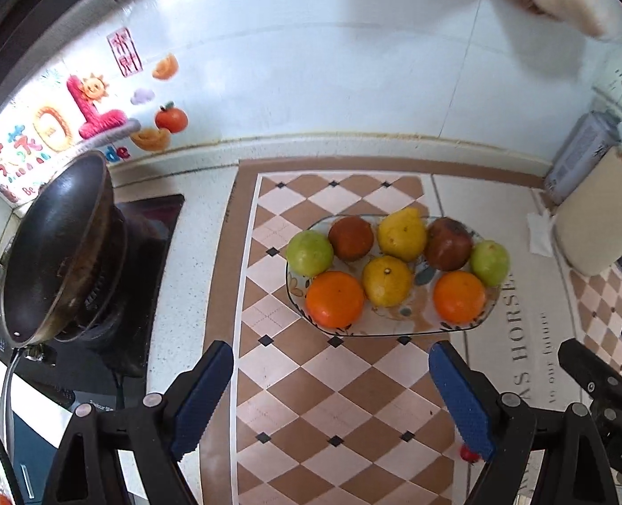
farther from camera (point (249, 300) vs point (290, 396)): Point (249, 300)
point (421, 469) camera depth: 22.5 centimeters
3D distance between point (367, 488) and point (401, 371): 15.3 centimeters
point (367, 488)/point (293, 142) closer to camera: Point (367, 488)
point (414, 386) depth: 27.6 centimeters
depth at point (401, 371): 28.6 centimeters
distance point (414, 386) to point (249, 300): 23.0 centimeters
